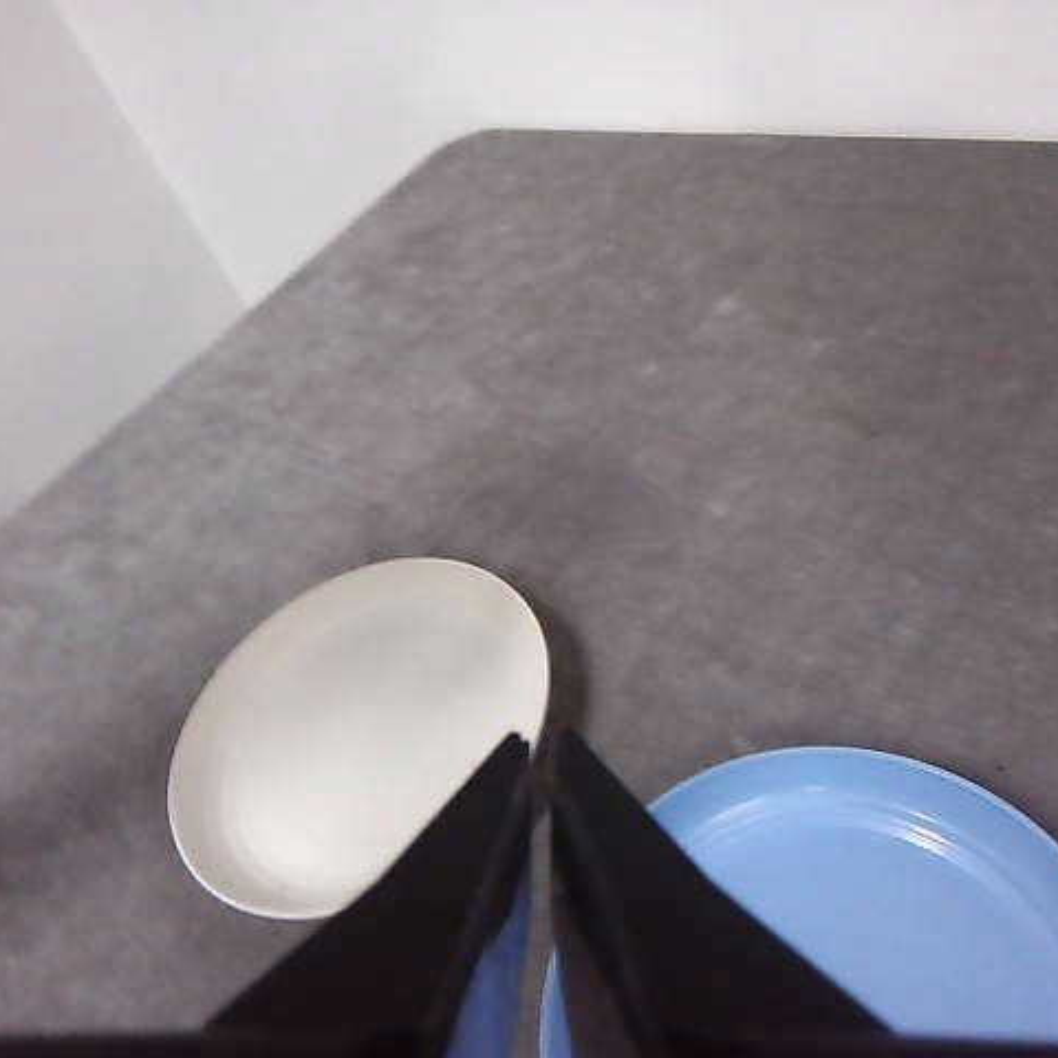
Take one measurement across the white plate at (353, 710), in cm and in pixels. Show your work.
Physical size ≈ 19.8 cm
Edge pixels: (188, 865), (508, 587)
Apparent size = √((508 - 188)² + (865 - 587)²) = 424 px
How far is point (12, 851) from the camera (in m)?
0.535
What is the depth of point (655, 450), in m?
0.583
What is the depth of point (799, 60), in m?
0.734
